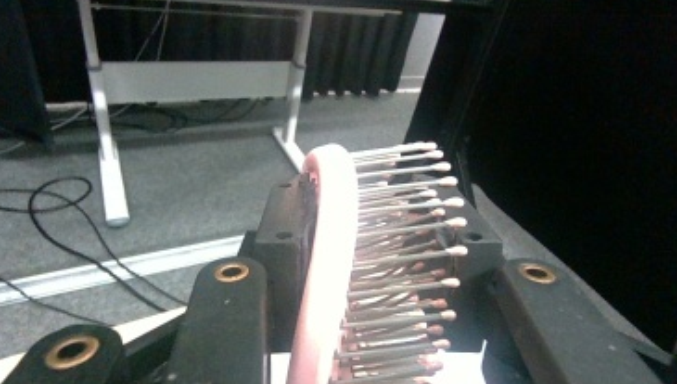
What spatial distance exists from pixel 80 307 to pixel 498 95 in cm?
143.1

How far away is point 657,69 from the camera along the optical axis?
3.271 feet

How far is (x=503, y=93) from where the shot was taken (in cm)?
137.8

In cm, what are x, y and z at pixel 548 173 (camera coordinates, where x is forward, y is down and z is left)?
(128.5, -5.8, -65.6)

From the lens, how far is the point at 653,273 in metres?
1.06

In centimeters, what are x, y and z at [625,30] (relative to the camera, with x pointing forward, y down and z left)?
(104.7, -41.0, -72.8)

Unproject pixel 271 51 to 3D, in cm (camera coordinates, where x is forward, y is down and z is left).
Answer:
(191.5, -67.3, 32.0)

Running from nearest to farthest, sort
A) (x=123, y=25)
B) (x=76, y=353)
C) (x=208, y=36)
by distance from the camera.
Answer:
(x=76, y=353)
(x=123, y=25)
(x=208, y=36)

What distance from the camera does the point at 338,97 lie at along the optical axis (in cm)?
242.1

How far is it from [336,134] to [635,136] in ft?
4.14

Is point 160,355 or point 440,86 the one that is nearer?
point 160,355

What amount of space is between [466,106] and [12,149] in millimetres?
1671

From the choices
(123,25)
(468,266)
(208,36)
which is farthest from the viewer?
(208,36)

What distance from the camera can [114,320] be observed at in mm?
1026

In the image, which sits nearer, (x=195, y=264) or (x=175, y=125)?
(x=195, y=264)

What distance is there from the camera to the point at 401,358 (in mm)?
80

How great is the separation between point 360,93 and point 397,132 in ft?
1.52

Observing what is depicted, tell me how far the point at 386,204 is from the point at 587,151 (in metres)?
1.28

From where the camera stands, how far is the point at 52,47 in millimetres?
1533

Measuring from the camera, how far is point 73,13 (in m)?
1.50

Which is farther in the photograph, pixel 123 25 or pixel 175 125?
pixel 175 125

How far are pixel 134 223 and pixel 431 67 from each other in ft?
3.62

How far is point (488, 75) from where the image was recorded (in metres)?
1.36
